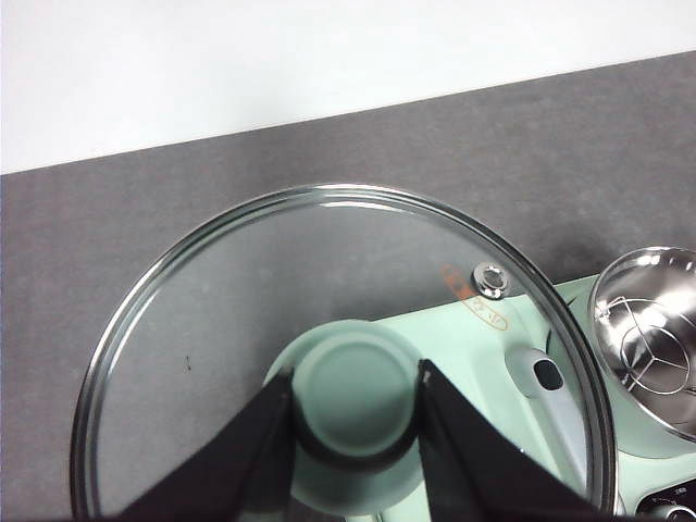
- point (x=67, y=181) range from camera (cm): 58.7
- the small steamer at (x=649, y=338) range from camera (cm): 44.4
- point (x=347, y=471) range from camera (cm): 10.4
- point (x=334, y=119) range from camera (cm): 65.2
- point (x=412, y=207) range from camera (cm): 17.6
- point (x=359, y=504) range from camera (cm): 10.9
